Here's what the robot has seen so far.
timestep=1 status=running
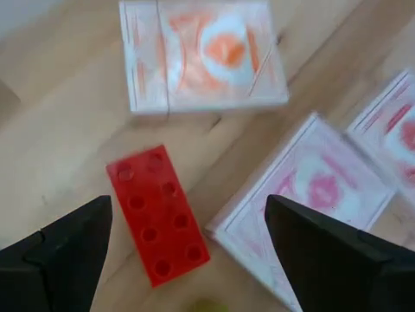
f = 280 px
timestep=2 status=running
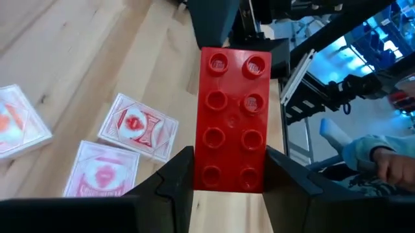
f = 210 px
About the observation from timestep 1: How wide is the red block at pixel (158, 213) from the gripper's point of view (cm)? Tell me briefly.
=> I'd put it at 3.2cm.
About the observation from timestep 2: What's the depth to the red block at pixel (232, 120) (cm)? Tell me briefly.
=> Approximately 9.4cm.
